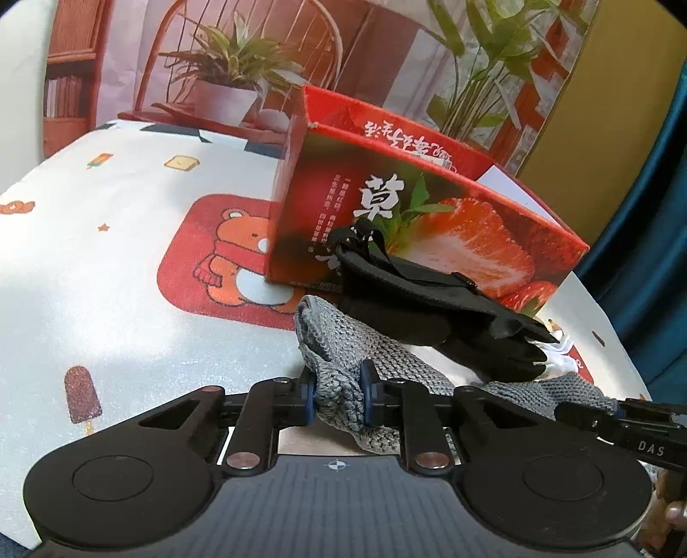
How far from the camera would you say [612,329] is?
18.23 inches

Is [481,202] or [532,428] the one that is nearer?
[532,428]

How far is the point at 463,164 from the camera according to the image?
419 mm

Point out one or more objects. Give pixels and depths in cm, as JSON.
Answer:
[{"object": "cartoon-patterned white bench", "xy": [107, 266], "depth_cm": 20.0}]

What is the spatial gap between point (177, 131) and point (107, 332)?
41.8 cm

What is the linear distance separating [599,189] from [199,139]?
90.2 cm

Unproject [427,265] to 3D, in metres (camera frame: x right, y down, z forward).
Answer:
(0.072, -0.019, 0.253)

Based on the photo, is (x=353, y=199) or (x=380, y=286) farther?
(x=353, y=199)

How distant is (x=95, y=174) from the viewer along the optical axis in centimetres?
27.8

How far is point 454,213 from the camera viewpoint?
8.74 inches

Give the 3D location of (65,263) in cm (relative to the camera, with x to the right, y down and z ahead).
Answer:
(-21.3, -2.0, 18.4)

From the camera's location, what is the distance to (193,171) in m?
0.347

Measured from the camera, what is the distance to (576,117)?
54.6 cm

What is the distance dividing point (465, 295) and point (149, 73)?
28.49 inches

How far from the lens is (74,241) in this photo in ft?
0.661

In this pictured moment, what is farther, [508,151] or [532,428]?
[508,151]

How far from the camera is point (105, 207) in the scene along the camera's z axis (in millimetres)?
245

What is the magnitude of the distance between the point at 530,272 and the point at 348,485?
0.293 m
